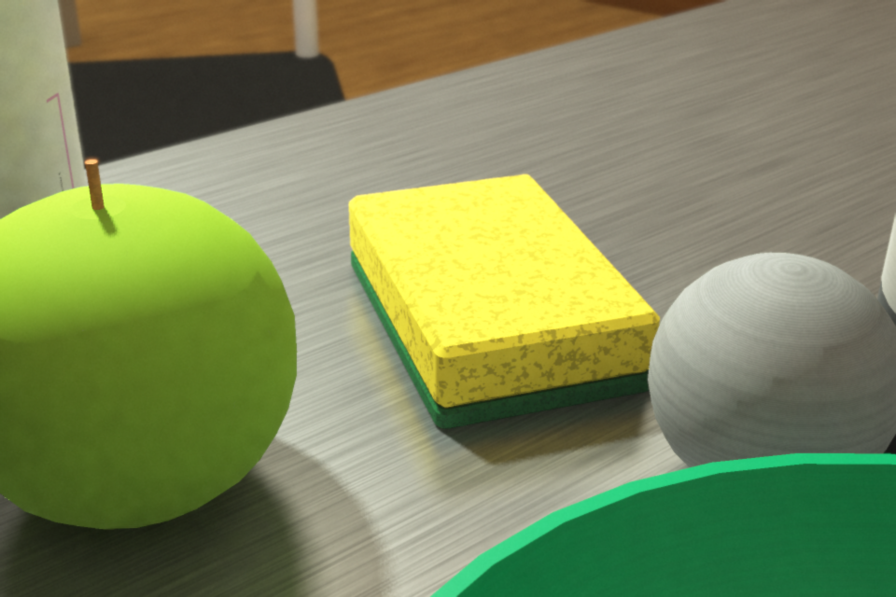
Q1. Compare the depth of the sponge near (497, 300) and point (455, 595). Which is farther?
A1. sponge near (497, 300)

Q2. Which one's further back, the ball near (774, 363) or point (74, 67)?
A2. point (74, 67)

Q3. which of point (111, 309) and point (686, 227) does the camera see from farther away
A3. point (686, 227)

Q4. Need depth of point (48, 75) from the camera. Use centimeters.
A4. 31.8

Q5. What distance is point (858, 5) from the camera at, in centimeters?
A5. 62.7

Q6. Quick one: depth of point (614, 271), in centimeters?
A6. 32.2

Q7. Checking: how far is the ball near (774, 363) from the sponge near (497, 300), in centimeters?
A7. 8.5

